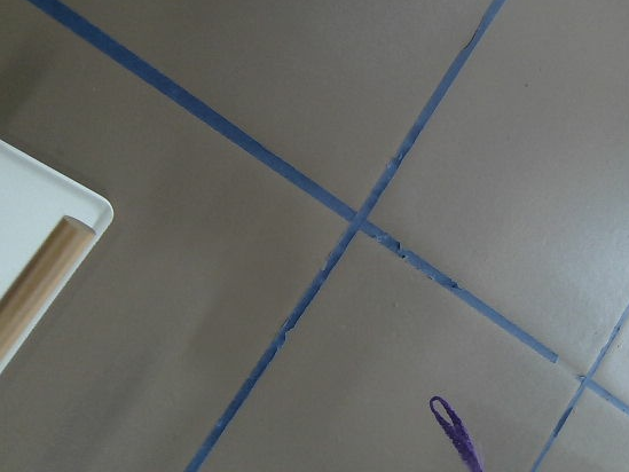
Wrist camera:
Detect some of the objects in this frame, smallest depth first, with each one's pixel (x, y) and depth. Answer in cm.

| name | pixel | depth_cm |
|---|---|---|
| wooden cylinder | [36, 285] | 22.3 |
| white tray | [34, 197] | 30.5 |

